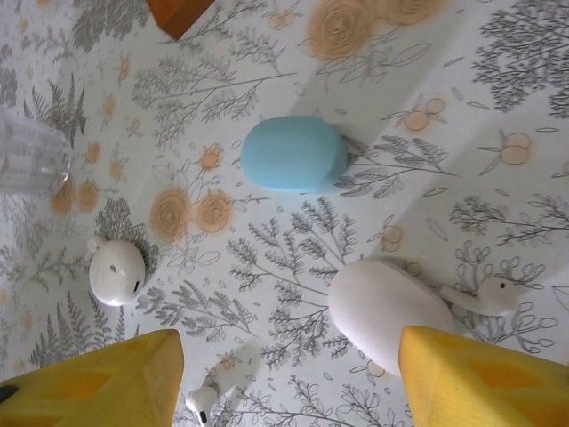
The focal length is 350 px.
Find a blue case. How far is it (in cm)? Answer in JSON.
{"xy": [293, 152], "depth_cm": 18.2}
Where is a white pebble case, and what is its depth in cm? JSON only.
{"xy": [381, 304], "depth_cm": 15.2}
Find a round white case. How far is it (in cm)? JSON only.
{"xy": [116, 271], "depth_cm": 25.0}
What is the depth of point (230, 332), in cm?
22.3
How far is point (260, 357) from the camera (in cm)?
21.1
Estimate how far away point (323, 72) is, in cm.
20.8
